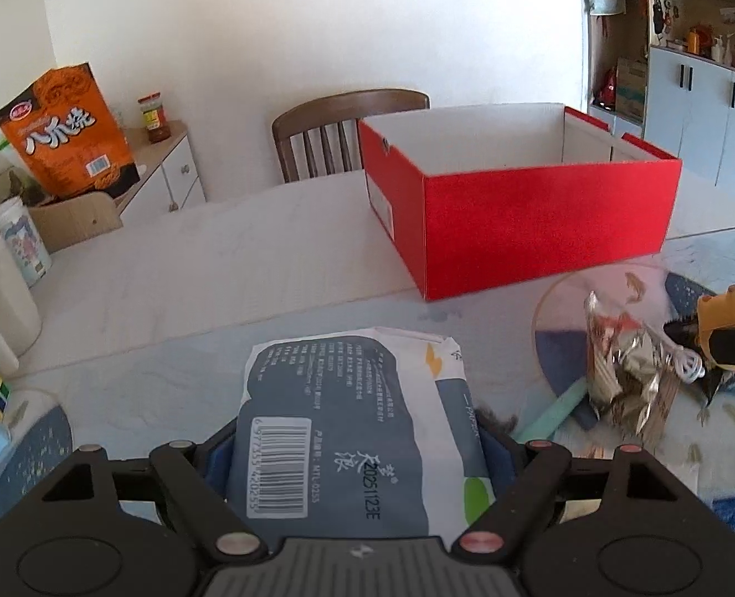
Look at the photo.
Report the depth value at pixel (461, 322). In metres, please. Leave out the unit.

0.323

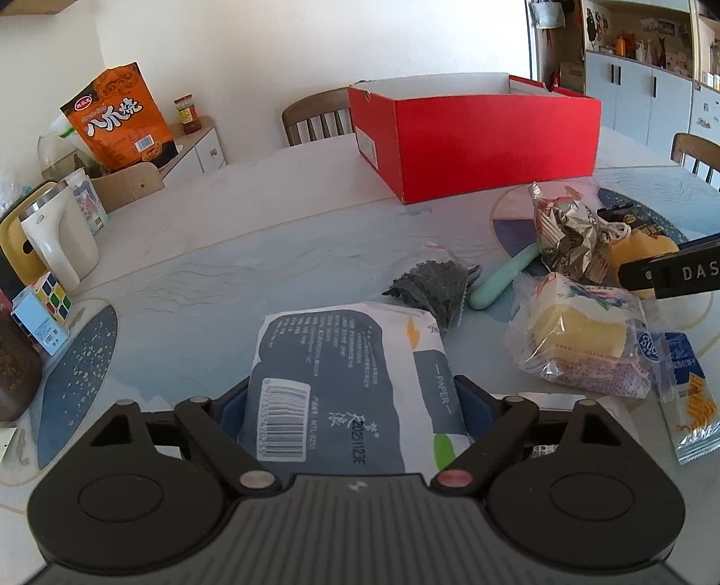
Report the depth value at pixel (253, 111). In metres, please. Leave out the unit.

1.074

